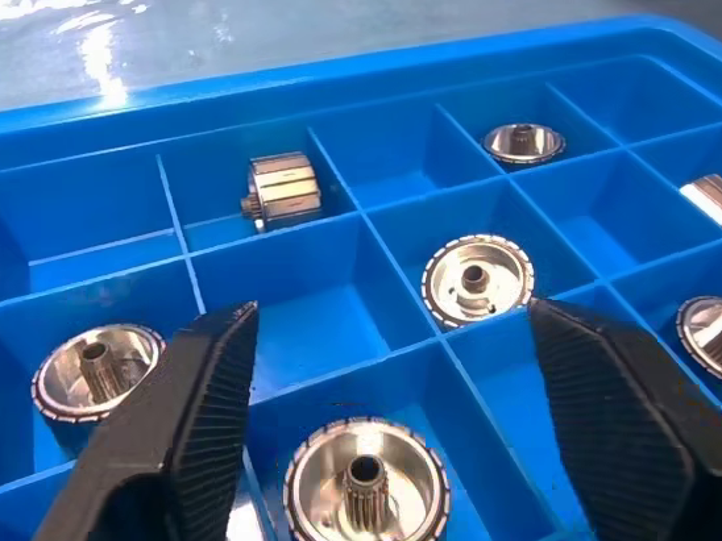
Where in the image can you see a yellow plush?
no yellow plush in this image
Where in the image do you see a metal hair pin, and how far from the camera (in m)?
no metal hair pin visible
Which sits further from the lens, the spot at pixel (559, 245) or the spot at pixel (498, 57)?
spot at pixel (498, 57)
